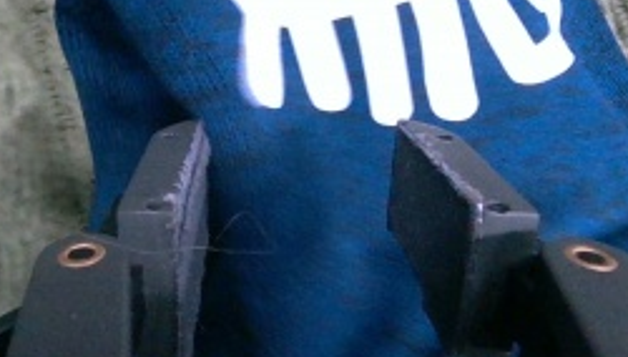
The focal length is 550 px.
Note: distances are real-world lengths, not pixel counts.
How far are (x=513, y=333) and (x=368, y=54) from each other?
0.327 feet

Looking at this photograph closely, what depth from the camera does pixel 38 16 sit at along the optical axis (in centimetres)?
20.4

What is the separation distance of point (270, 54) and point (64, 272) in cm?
9.0

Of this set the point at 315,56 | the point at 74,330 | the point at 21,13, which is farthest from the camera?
the point at 21,13

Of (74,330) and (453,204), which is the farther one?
(453,204)

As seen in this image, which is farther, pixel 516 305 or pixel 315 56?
pixel 315 56

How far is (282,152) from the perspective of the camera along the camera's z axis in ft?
0.44

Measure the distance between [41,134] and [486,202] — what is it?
0.15 m

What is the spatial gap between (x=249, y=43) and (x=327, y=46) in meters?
0.03

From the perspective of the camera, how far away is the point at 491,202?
7.7 cm

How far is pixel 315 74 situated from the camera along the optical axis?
0.15 metres

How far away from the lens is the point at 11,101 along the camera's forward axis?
150mm

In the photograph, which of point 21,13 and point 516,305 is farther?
point 21,13

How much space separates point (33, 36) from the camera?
195mm

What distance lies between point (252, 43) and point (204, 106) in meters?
0.03

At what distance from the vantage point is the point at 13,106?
0.498 ft

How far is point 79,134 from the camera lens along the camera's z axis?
0.671ft

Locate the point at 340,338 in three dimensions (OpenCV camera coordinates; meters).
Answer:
(0.006, 0.037, 0.134)

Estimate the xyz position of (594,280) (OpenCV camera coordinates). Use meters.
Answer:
(0.033, 0.012, 0.071)

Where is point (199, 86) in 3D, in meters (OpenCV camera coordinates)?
(-0.027, -0.022, 0.125)

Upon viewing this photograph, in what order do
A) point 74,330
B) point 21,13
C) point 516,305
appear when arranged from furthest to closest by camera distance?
point 21,13
point 516,305
point 74,330

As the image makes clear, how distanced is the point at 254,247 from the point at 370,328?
3.1 cm

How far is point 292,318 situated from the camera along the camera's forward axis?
132 mm
